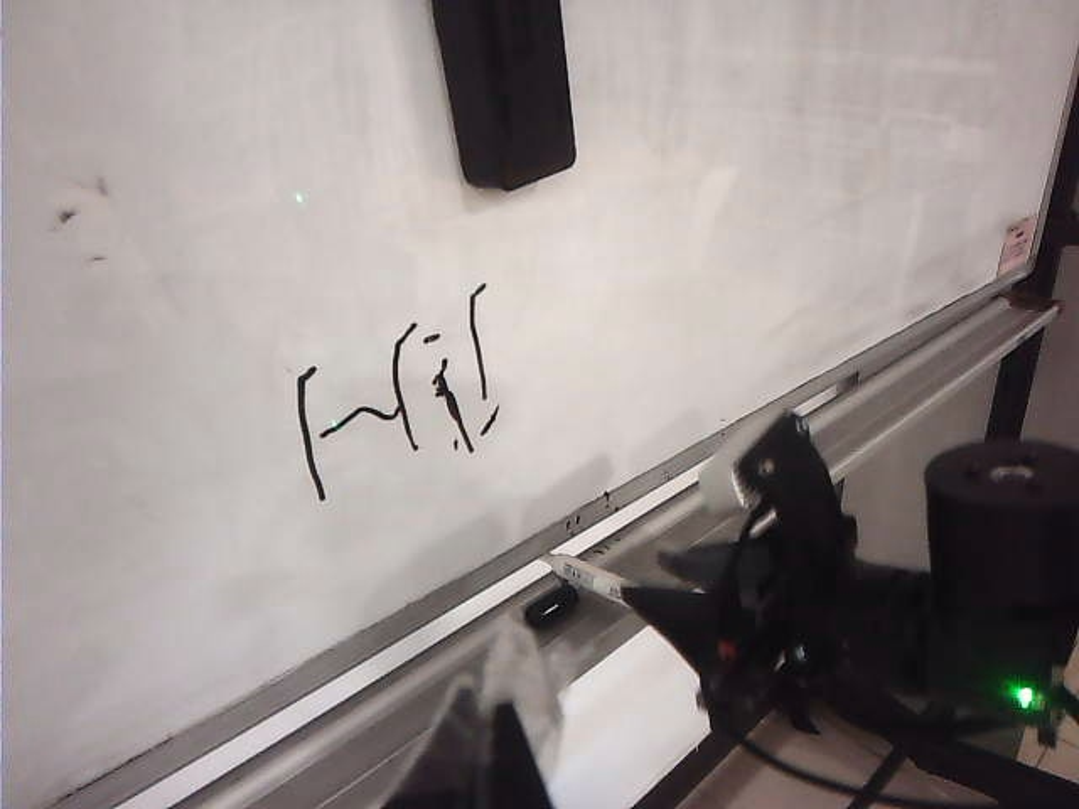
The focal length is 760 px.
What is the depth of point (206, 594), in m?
0.328
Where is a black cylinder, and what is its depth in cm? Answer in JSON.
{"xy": [1003, 540], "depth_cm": 28.2}
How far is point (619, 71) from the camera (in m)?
0.398
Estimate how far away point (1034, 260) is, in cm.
98.3
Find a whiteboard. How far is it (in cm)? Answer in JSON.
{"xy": [759, 203], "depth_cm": 52.7}
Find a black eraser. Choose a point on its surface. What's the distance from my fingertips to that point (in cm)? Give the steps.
Where the fingertips would meet: pixel (485, 704), depth ≈ 21.8 cm
Black eraser: pixel (503, 86), depth ≈ 32.0 cm
Ahead = object depth - fingertip depth = 32.0 - 21.8 = 10.2 cm
Right of the fingertips ≈ -0.1 cm
Down from the fingertips ≈ -21.9 cm
Straight-line distance = √(ahead² + right² + down²) = √(10.2² + (-0.1)² + (-21.9)²) = 24.2 cm
